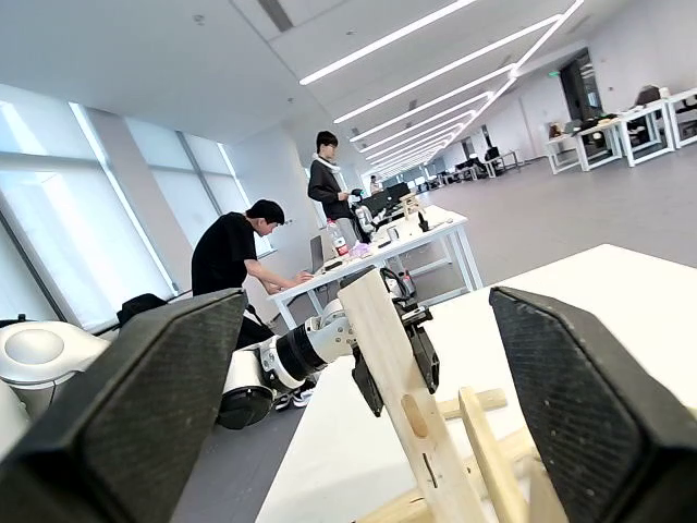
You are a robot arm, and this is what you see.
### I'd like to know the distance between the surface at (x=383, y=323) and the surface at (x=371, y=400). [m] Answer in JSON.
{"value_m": 0.077}

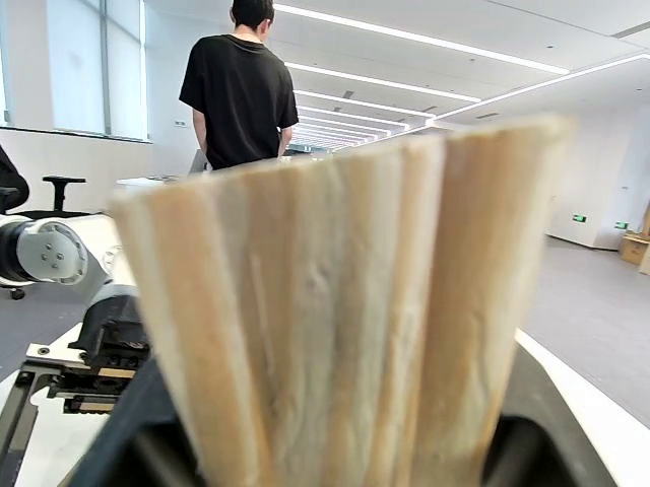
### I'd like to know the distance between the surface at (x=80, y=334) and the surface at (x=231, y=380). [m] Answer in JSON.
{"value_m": 0.204}

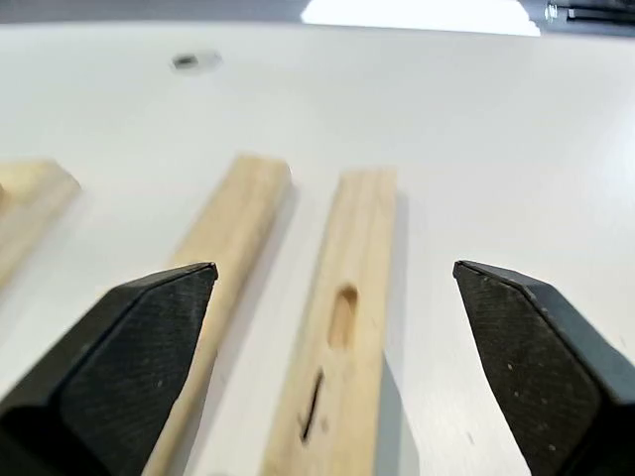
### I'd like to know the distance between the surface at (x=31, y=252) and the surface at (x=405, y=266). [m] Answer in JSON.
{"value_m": 0.220}

